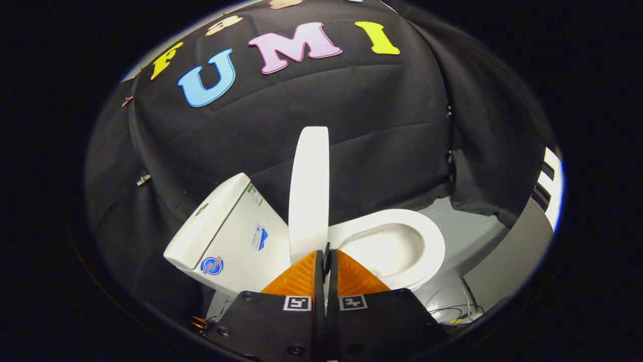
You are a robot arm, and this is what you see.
Checking: how far is the cistern near (x=225, y=236) from my camera right now, in centimetres? Reply in plain English.
=> Estimated at 28.3 cm.
Depth to the point at (x=207, y=182), please. I need it in centimetres. Reply in plain English.
=> It's 70.2 cm away.
Does the point at (x=321, y=78) fall at a range of less than 110 cm from the camera? True or false?
=> true
If I drew a straight line from the cistern near (x=225, y=236) to the point at (x=321, y=78), how long would it be, in centimetres? Reply in plain English.
=> 69.7 cm or so.
I'm checking: the point at (x=459, y=150) further than 33 cm from the camera? True or false?
=> true
How far does the point at (x=354, y=244) lie from the point of view of this shot, in centimetres? Reply in plain English.
=> About 48.3 cm.
